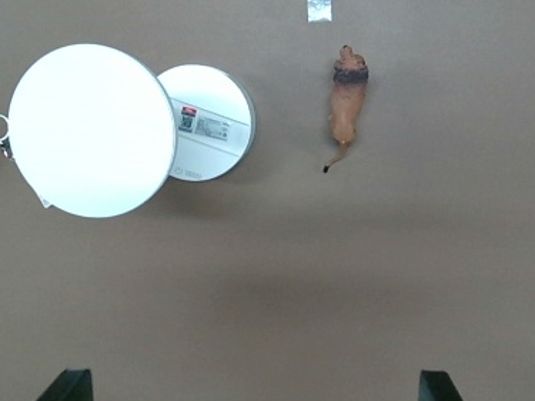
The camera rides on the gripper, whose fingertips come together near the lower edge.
In camera coordinates, the lion statue has a depth of 53.3 cm.
The side-to-side move that centers the gripper on the lion statue is 6.1 cm right.
